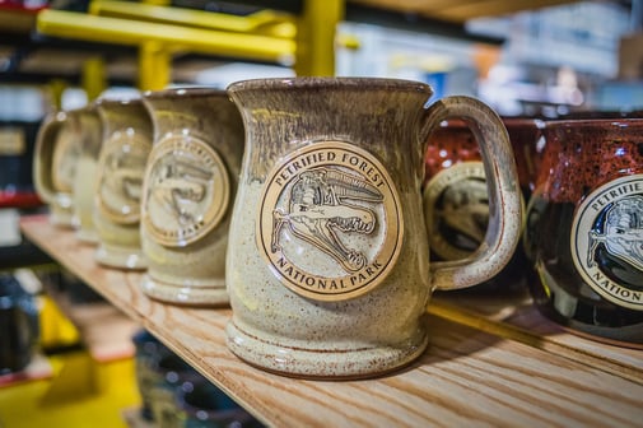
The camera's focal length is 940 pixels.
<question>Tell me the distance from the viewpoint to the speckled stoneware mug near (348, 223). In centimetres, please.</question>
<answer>40.5cm</answer>
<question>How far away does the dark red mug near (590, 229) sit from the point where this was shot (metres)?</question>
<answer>0.425m</answer>
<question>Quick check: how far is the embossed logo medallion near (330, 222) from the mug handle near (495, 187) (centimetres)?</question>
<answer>8.1cm</answer>
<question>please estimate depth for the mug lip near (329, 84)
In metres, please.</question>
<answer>0.399m</answer>
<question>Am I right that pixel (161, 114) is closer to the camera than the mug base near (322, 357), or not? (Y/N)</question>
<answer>N</answer>
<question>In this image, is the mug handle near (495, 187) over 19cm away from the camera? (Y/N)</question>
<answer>Y</answer>
